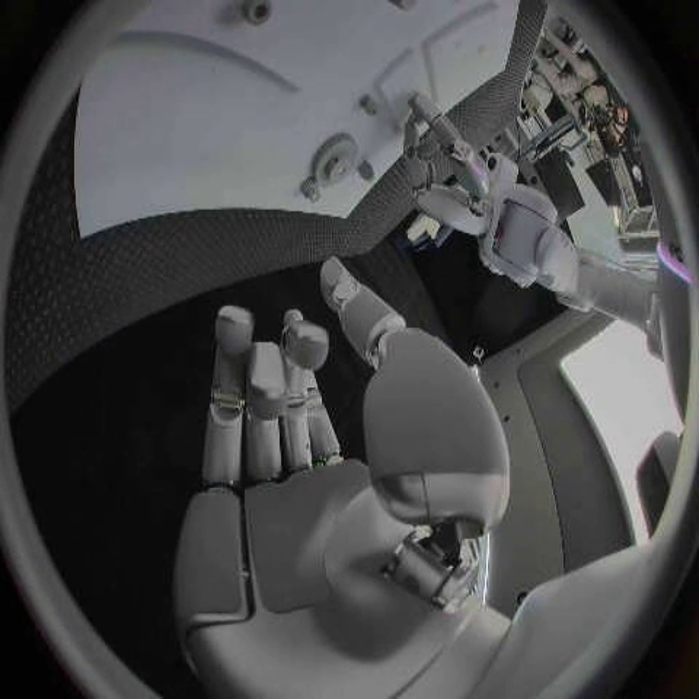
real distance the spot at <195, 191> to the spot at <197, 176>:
1.2 cm
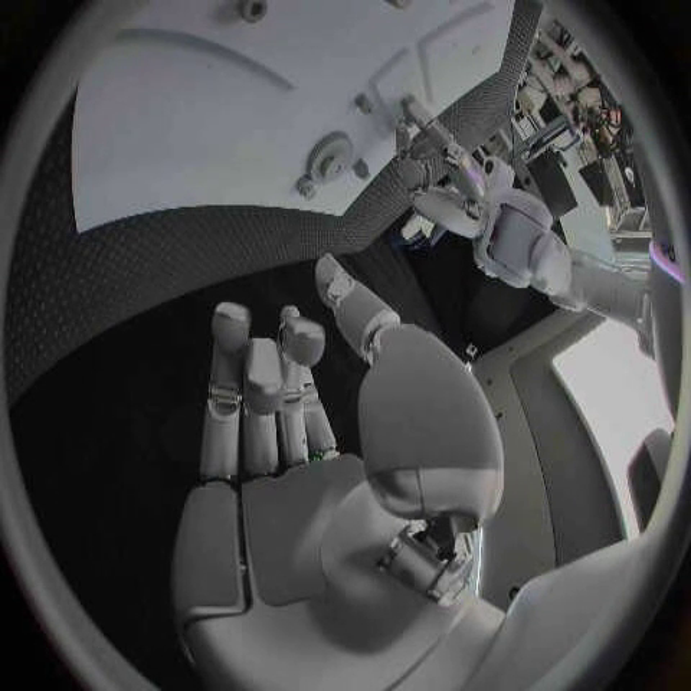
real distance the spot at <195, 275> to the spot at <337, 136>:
21.5 cm
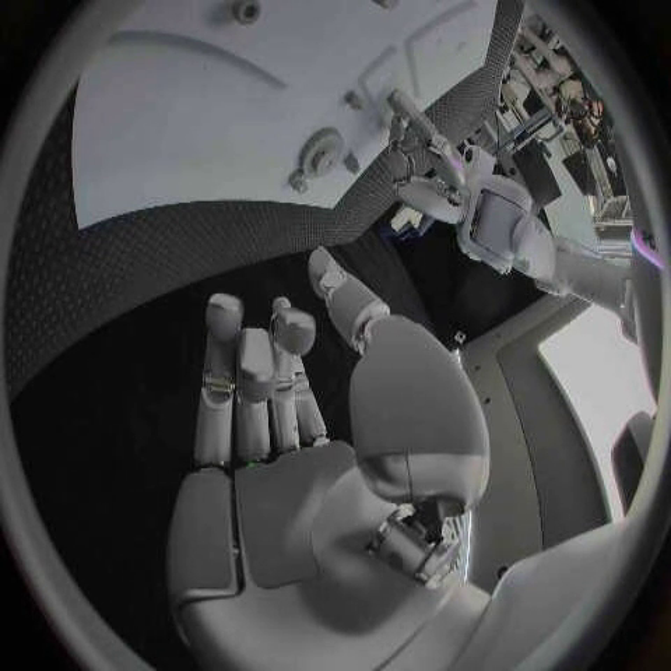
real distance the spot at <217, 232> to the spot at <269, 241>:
12.2 cm
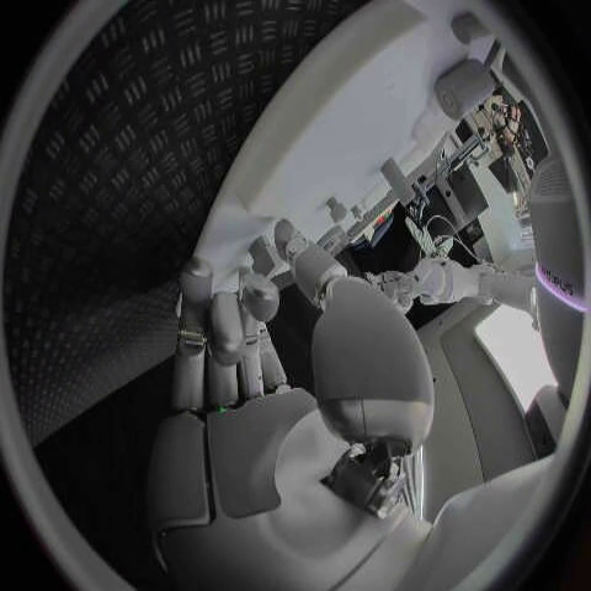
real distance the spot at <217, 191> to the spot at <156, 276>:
5.5 cm
